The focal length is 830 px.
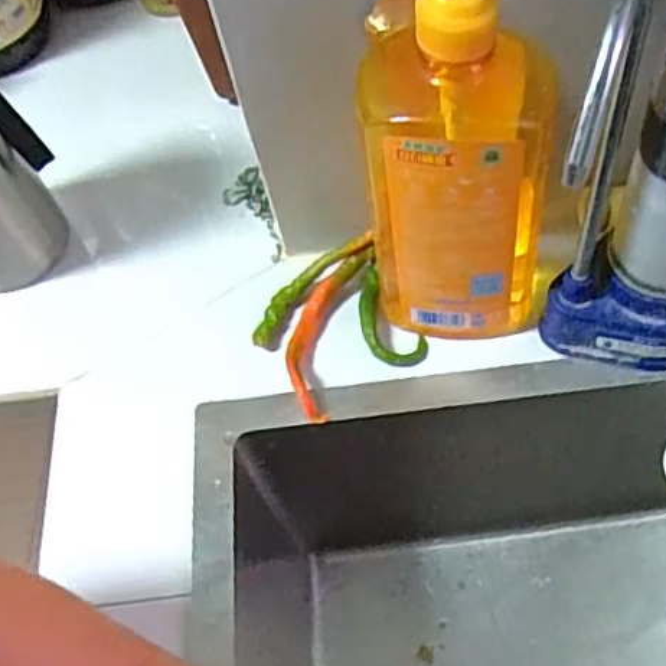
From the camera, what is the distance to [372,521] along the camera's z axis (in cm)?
63.8

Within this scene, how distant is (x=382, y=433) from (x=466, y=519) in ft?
0.55

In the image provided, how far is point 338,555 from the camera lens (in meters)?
0.65

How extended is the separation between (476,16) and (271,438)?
275 mm

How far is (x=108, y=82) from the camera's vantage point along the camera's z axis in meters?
0.66

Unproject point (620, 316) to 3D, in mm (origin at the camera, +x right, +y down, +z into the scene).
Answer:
(166, -10, 462)

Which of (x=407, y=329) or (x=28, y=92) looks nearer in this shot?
(x=407, y=329)

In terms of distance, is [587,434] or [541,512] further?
[541,512]

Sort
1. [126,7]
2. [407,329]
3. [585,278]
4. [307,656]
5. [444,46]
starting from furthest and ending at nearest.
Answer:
[126,7], [307,656], [407,329], [585,278], [444,46]

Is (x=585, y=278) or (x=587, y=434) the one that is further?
(x=587, y=434)

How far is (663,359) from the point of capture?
1.567 ft

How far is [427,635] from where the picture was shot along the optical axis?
24.91 inches

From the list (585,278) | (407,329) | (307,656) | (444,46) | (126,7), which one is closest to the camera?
(444,46)

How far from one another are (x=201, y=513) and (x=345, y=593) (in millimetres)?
218

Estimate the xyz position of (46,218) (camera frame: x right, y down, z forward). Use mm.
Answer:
(-186, -75, 577)

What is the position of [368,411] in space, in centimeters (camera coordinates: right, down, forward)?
(2.2, 4.7, 49.7)

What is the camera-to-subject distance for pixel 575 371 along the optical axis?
0.49 meters

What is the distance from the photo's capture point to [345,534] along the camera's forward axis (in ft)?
2.12

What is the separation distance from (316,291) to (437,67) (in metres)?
0.20

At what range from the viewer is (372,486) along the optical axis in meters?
0.59

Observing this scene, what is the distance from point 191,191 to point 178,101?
7.2 cm

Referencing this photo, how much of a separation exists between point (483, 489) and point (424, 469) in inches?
2.36

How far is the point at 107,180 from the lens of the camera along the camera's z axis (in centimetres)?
62.7
